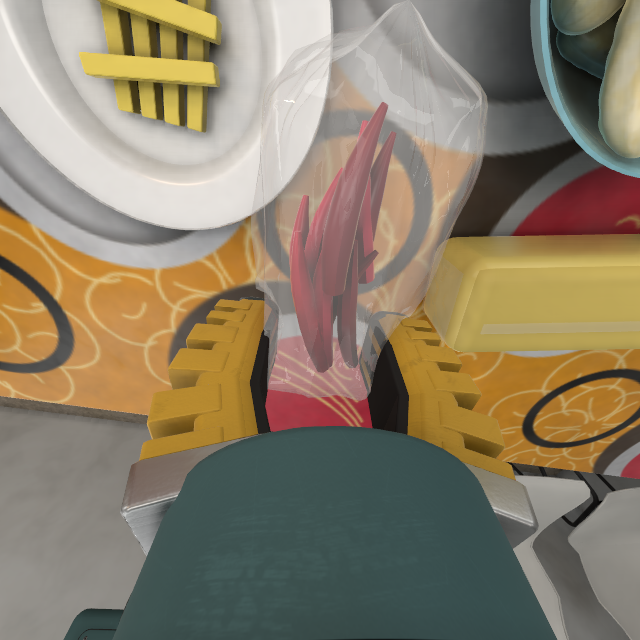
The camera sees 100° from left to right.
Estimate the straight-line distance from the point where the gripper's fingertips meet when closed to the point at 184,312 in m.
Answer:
0.157

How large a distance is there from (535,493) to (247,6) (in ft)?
4.784

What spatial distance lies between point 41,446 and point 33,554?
472 millimetres

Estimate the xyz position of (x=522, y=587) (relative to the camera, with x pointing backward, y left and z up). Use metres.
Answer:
(-0.036, -0.027, -0.036)

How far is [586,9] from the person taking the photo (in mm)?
102

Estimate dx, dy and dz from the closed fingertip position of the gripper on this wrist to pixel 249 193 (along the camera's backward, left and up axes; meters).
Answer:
(-0.042, 0.043, 0.088)

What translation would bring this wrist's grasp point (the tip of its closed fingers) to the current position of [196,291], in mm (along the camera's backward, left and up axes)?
(-95, 100, 35)

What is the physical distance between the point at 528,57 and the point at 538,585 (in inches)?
66.71

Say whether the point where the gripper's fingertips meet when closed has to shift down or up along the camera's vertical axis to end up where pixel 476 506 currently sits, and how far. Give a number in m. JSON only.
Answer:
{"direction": "down", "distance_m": 0.017}

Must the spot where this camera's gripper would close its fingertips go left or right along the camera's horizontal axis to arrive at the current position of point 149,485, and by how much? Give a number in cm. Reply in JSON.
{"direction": "left", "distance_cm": 3.1}

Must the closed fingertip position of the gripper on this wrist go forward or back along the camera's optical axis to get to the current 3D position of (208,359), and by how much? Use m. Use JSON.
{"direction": "back", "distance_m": 0.040}

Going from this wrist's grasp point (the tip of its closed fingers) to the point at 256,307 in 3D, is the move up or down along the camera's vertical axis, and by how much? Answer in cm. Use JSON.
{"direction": "up", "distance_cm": 1.7}

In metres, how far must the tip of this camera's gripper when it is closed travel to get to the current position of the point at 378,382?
0.029

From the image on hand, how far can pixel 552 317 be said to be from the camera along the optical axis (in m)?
0.157

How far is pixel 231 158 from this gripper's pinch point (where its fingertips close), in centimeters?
12.5

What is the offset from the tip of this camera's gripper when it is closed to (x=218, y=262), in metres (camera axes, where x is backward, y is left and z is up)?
(-0.082, 0.077, 0.055)

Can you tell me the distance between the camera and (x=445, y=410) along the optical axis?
7.3cm

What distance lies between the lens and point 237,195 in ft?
0.526

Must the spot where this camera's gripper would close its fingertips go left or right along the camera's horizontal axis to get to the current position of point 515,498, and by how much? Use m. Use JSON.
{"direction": "right", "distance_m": 0.039}

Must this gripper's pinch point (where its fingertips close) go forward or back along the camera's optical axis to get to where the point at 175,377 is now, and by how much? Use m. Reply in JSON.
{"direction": "back", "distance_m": 0.043}
